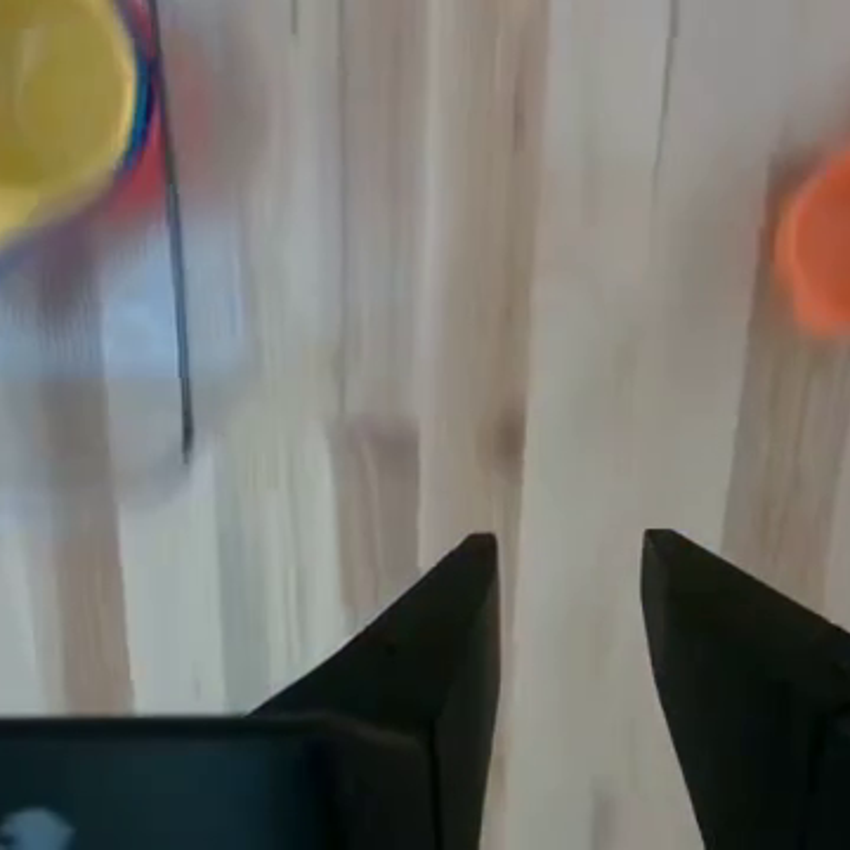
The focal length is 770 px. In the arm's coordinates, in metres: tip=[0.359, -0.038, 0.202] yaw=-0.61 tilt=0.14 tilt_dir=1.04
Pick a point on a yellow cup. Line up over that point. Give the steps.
Yellow cup: pixel (5, 72)
Going straight down, the gripper lands at: (531, 375)
Gap right in the image ≈ -0.175 m
Gap up in the image ≈ 0.109 m
Image right, in the arm's axes = (cos(yaw), sin(yaw)) = (cos(-0.61), sin(-0.61)) = (0.820, -0.573)
Image up, in the arm's axes = (-sin(yaw), cos(yaw)) = (0.573, 0.820)
Move = gap right * image right + gap up * image up = -0.175 * (0.820, -0.573) + 0.109 * (0.573, 0.820) = (-0.081, 0.190) m
Goal = tip + move = (0.359, -0.038) + (-0.081, 0.190) = (0.278, 0.152) m
Distance to move = sqrt((-0.081)^2 + 0.190^2) = 0.207 m
Lined up already (within 0.02 m)? 0.207 >= 0.02, so no
